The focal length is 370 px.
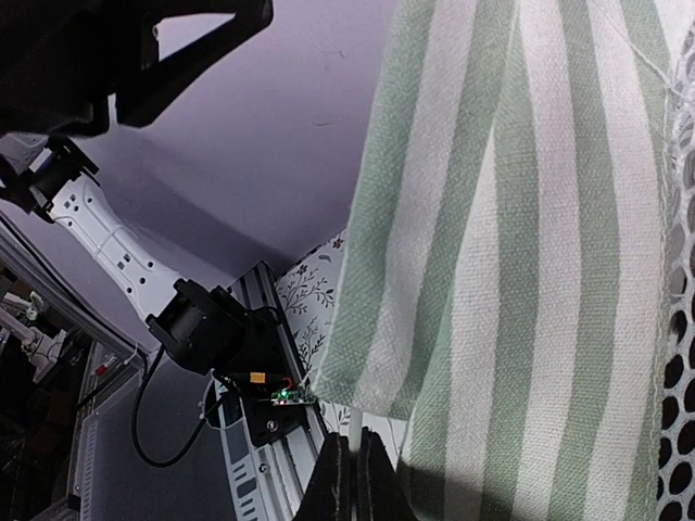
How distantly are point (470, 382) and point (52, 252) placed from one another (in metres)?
0.628

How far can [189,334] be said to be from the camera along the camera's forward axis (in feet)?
1.062

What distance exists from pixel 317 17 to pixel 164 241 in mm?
410

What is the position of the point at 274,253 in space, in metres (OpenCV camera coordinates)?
(-0.127, -0.009, 0.616)

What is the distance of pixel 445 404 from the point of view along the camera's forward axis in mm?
86

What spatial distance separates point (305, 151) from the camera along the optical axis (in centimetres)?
54.6

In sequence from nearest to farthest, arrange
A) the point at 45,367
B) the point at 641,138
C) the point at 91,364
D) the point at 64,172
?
the point at 641,138, the point at 64,172, the point at 91,364, the point at 45,367

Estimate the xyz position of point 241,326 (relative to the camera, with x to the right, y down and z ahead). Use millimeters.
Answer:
(-111, 69, 366)

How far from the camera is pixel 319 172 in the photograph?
22.44 inches

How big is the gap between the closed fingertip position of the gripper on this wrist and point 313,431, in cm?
27.6

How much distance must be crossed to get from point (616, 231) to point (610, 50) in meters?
0.056

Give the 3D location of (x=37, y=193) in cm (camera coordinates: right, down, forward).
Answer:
(-35.1, -7.3, 31.0)

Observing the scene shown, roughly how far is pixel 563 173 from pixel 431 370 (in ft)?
0.200

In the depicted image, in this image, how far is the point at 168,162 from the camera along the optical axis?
484 millimetres

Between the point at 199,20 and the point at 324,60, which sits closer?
the point at 199,20

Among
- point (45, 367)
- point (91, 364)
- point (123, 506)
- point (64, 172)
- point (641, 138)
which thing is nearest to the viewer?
point (641, 138)

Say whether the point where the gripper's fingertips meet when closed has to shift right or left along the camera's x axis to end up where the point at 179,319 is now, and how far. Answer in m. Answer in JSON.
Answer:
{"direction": "left", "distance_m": 0.164}

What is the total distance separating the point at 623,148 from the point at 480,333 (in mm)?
66

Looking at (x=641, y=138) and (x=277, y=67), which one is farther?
(x=277, y=67)

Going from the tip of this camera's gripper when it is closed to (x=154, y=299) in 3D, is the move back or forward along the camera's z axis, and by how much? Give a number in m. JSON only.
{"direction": "forward", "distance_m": 0.233}

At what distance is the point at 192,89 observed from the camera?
0.442 metres

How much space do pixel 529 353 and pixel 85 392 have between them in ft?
3.045

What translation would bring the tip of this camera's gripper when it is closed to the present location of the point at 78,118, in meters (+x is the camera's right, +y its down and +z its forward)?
(-0.100, -0.104, 0.011)

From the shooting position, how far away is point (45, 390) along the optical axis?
825mm

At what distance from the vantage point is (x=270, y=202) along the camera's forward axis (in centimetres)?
57.0

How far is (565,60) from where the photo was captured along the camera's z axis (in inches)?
3.17

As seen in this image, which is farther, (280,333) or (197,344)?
(280,333)
